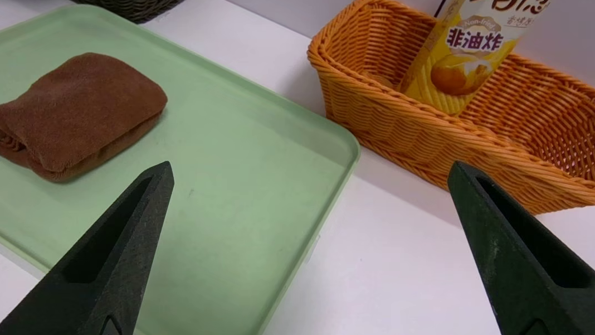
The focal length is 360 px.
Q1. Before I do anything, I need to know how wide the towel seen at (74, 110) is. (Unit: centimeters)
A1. 8.4 cm.

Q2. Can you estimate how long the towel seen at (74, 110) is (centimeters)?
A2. 12.7 cm.

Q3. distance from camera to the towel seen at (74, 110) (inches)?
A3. 10.5 in.

